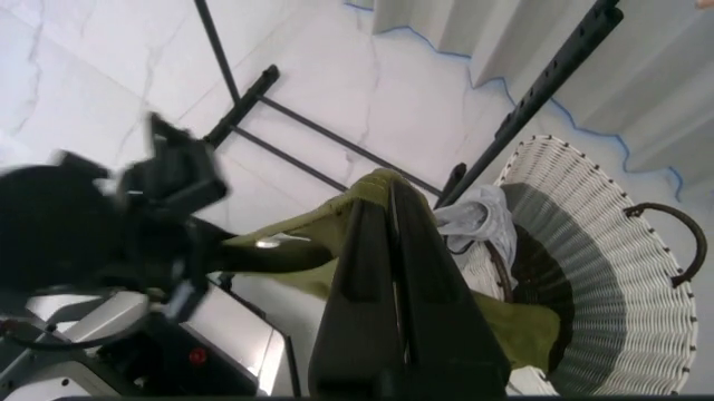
Distance of the spot at <647, 292> from the lens? No need to be exact. Reply in plain English. -> It's about 657 mm away.
Along the viewing direction, how far away is the spot at <445, 164>? No need to be exact. Reply in plain English. -> It's 1189 mm away.
How far from the camera would you say the spot at <653, 147> is? No need to be exact. Reply in plain English. -> I'd estimate 1131 mm.
How far is the spot at <559, 225> from me, looking through this camera? No need to be exact. Reply in plain English. -> The camera is 827 mm from the spot at <559, 225>.
Which is at less depth: the spot at <308, 26> or the spot at <640, 309>? Reply in plain English. -> I'd say the spot at <640, 309>.
what is distance of the spot at <291, 45> to the camera
No need to be exact. Reply in plain English. -> Somewhere near 1336 mm.
